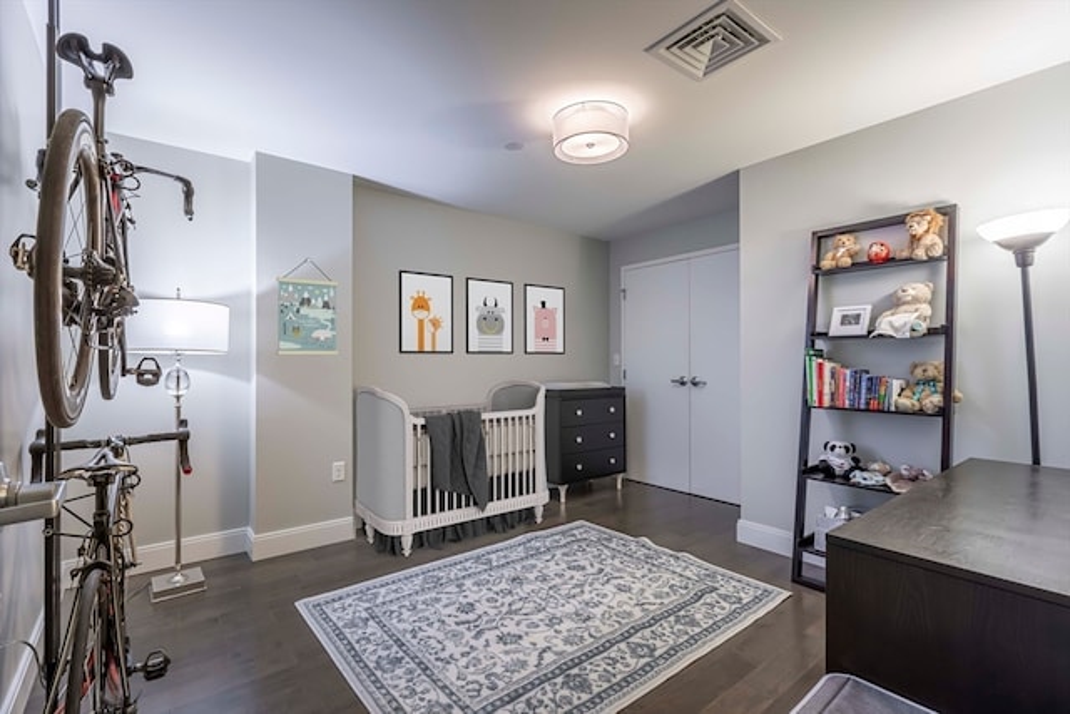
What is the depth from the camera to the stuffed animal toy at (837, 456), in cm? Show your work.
Edge pixels: (818, 461), (860, 461)
Physical size parallel to the image plane ≈ 21.2 cm
Size in the image = 860 - 818 = 42 px
Focal length ≈ 480 px
Distance = focal length × physical size / size in the image = 480 × 21.2 / 42 = 242.3 cm
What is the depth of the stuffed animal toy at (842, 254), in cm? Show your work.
Edge pixels: (851, 233), (829, 270)
Physical size parallel to the image plane ≈ 21.8 cm
Size in the image = √((851 - 829)² + (270 - 233)²) = 43 px
Distance = focal length × physical size / size in the image = 480 × 21.8 / 43 = 243.3 cm
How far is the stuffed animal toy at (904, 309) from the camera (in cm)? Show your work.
Edge pixels: (875, 321), (930, 321)
Physical size parallel to the image plane ≈ 25.5 cm
Size in the image = 930 - 875 = 55 px
Distance = focal length × physical size / size in the image = 480 × 25.5 / 55 = 222.5 cm
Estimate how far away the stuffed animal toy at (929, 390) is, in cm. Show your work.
Edge pixels: (896, 399), (962, 399)
Physical size parallel to the image plane ≈ 30.1 cm
Size in the image = 962 - 896 = 66 px
Distance = focal length × physical size / size in the image = 480 × 30.1 / 66 = 218.9 cm
